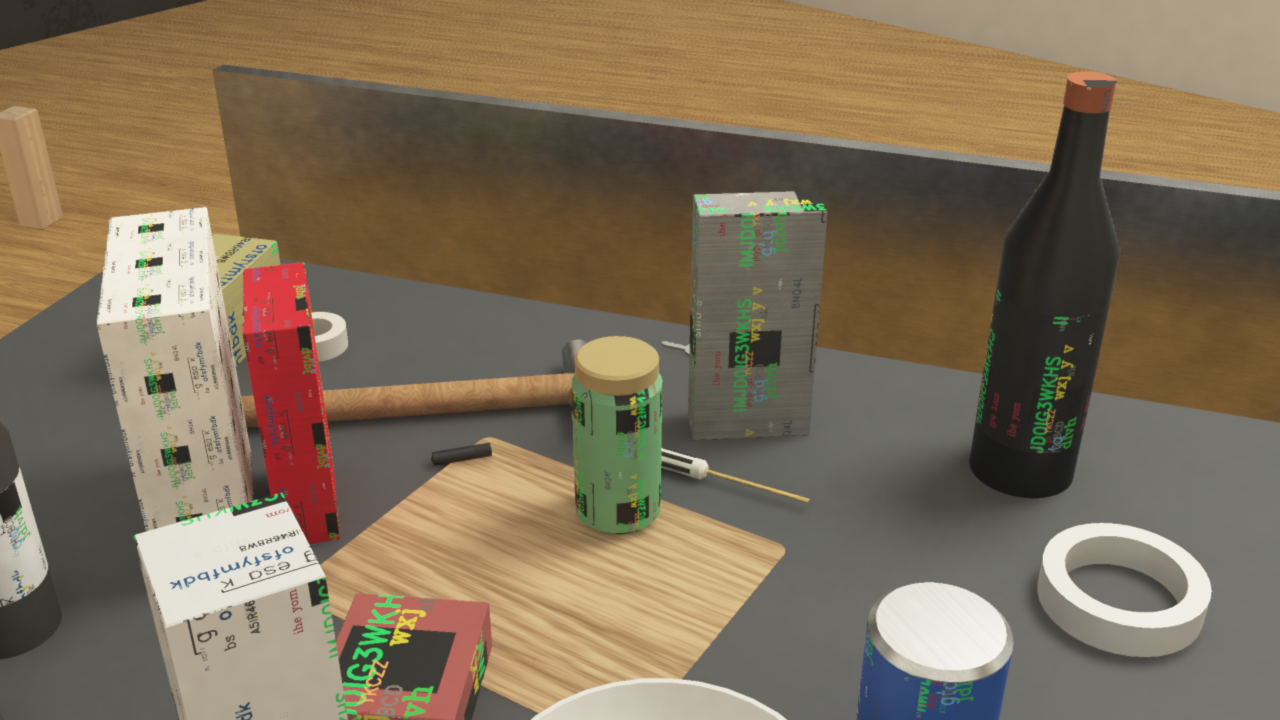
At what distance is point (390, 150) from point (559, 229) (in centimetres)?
19.7

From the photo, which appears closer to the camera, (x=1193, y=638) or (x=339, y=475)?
(x=1193, y=638)

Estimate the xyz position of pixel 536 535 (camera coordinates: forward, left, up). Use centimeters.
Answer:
(91.9, 7.2, -12.2)

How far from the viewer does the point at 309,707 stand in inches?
24.50

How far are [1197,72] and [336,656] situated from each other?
3.648 meters

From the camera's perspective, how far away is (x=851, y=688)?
794 mm

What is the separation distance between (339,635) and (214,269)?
10.76 inches

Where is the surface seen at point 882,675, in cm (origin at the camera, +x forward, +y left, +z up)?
(67.4, -12.4, -16.1)

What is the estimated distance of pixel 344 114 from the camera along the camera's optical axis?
137.0 centimetres

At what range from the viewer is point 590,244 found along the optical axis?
1351 mm

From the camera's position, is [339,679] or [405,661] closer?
[339,679]

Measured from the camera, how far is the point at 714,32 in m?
4.214

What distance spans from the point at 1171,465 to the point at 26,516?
2.605 feet

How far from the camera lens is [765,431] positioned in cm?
102.1

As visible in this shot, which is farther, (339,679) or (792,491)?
(792,491)

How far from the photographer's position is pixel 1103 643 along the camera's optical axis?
82.1cm

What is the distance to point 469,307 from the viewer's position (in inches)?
47.42
